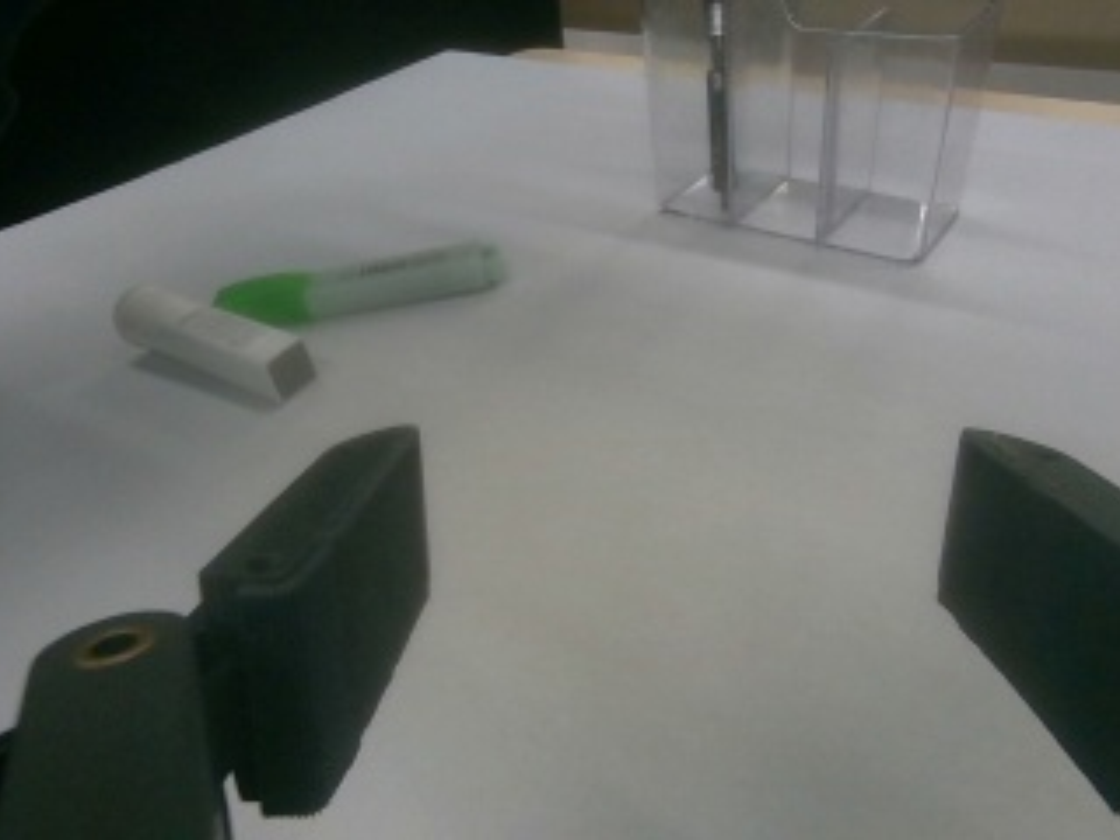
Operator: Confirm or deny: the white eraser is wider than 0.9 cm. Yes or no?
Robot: Yes.
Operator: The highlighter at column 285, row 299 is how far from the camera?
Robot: 31.6 cm.
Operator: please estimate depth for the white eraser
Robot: 27.0 cm.
